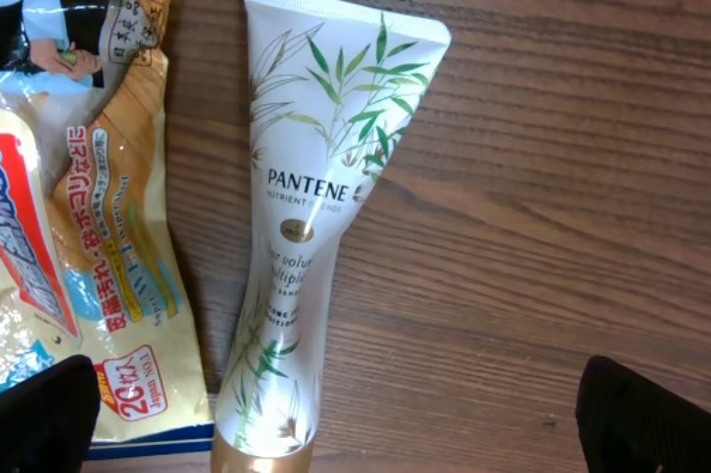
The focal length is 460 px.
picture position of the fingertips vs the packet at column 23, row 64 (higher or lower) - Lower
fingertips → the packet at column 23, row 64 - 13.2 centimeters
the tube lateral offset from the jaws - Right 0.6 centimeters
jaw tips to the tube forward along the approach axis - 10.2 centimeters
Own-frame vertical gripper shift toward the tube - Up
